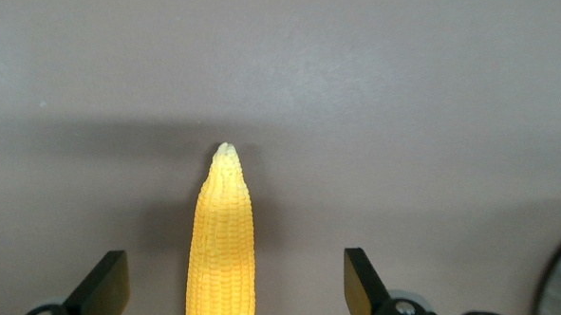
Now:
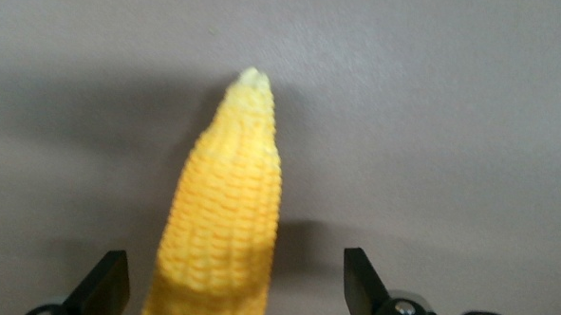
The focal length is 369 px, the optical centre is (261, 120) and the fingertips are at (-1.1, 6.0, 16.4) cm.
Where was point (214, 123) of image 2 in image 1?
[208, 177]
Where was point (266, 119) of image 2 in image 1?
[235, 170]
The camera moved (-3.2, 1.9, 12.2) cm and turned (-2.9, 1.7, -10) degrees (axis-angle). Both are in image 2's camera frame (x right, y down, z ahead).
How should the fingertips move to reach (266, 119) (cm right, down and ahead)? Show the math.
In image 1: (235, 170)
Lens distortion: small
Without the rotation = (235, 170) rotated by (2.9, -1.7, 10) degrees = (218, 145)
Disparity in x = 218 - 266 = -48 px
Pixels from centre = 218 - 261 = -43 px
Depth = (focal length * move right - pixels from centre * move ahead) / disparity = (369 * (-3.2) - (-43) * 12.2) / (-48) = (-1180.8 - (-524.6)) / (-48) = -656.2 / (-48) = 13.7 cm
Right of the camera = (x - centre x) * depth / focal length = (266 - 261) * 13.7 / 369 = 0.2 cm
Down from the camera = (y - centre y) * depth / focal length = (119 - 120) * 13.7 / 369 = 0.0 cm
From the fingertips = (right, down, depth) - fingertips = (0.2, 0.0, 13.7) - (-1.1, 6.0, 16.4) = (1.3, -6.0, -2.7) cm
Between the fingers? no
